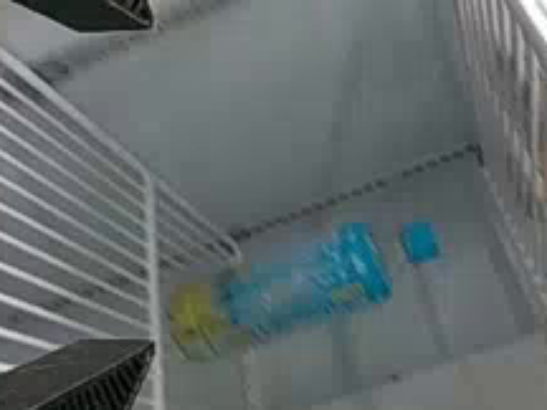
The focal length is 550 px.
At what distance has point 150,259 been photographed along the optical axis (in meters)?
0.432

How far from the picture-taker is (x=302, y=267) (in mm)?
396

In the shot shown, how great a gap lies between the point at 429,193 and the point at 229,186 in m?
0.208

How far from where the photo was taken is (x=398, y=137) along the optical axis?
50.8cm

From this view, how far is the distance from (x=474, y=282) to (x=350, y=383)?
155mm

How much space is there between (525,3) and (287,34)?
21.2cm

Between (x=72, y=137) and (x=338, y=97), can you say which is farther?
(x=338, y=97)

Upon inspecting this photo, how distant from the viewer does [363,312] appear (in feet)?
1.808

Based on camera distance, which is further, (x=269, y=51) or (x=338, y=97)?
(x=338, y=97)

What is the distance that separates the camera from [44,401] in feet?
0.401

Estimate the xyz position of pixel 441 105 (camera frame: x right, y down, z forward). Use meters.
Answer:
(0.152, -0.090, 0.477)

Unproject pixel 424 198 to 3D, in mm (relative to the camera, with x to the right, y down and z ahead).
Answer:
(160, -7, 568)

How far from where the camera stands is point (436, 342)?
513 millimetres

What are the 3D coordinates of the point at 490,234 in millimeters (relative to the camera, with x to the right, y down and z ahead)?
(218, 30, 531)

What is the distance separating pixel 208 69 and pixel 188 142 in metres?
0.083

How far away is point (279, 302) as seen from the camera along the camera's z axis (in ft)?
1.311

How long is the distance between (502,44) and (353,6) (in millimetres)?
131

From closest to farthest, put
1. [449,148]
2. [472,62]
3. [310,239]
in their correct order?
[472,62]
[449,148]
[310,239]

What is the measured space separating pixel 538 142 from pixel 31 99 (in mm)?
318

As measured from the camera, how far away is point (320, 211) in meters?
0.592

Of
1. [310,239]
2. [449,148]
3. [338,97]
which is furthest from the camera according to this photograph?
[310,239]

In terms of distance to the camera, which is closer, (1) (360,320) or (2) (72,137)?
(2) (72,137)

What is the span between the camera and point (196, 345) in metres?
0.421
